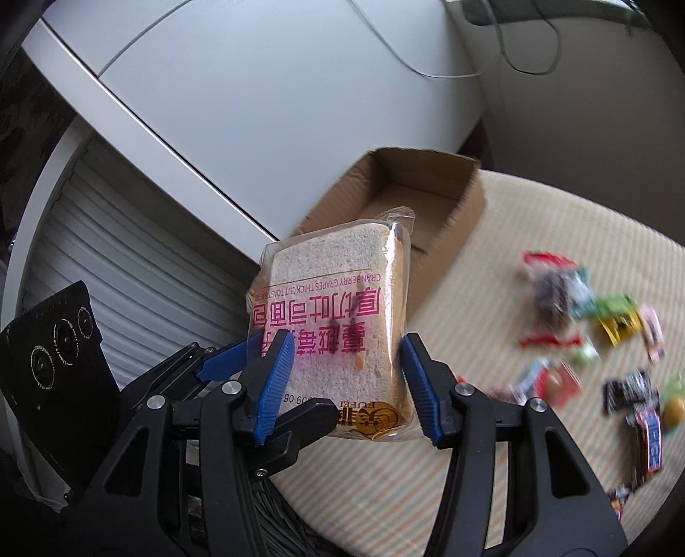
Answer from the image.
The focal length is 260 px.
What is the distance between the camera and the spot at pixel (x=450, y=363)?
202 millimetres

Which would the camera see as farther away: the spot at pixel (x=168, y=215) or the spot at pixel (x=528, y=393)?
the spot at pixel (x=168, y=215)

Checking: how far is the spot at pixel (x=397, y=489) from my camera right now?
160 millimetres

If you stretched a string from the spot at pixel (x=244, y=321) straight to the spot at pixel (x=450, y=363), how long would it be?
433 millimetres

Using depth, how far is the spot at pixel (x=528, y=393) from the spot at pixel (x=304, y=159)?
353 millimetres

From where the camera is, is the spot at pixel (x=244, y=321) the more distant one compared to the spot at pixel (x=304, y=159)? Reply YES or NO.
YES

How far off is the spot at pixel (x=528, y=246) from whoever took this picture?
210 millimetres

Not the pixel distance, the real one: how far is the spot at pixel (x=528, y=246) from the spot at pixel (x=168, y=215)?
483 millimetres

